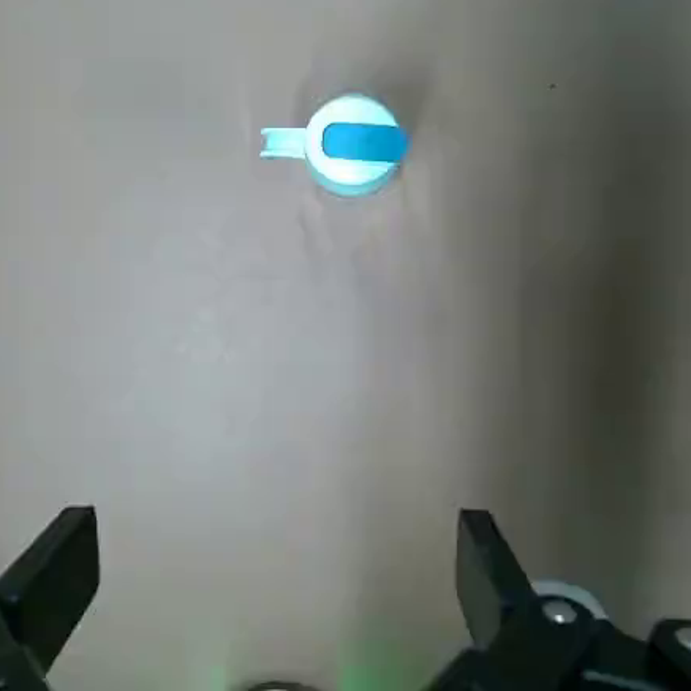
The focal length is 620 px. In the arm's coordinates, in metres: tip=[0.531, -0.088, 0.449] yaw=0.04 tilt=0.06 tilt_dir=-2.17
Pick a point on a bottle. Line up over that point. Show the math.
Bottle: pixel (353, 146)
Going straight down, the gripper lands at: (329, 292)
Offset right in the image: about 0.021 m
Offset up in the image: about 0.118 m
Image right, in the arm's axes = (cos(yaw), sin(yaw)) = (cos(0.04), sin(0.04)) = (0.999, 0.040)
Image up, in the arm's axes = (-sin(yaw), cos(yaw)) = (-0.040, 0.999)
Move = offset right * image right + offset up * image up = 0.021 * (0.999, 0.040) + 0.118 * (-0.040, 0.999) = (0.016, 0.119) m
Target = tip + move = (0.531, -0.088) + (0.016, 0.119) = (0.547, 0.031) m
Length of the move = sqrt(0.016^2 + 0.119^2) = 0.120 m
Lined up already (within 0.02 m)? 0.120 >= 0.02, so no
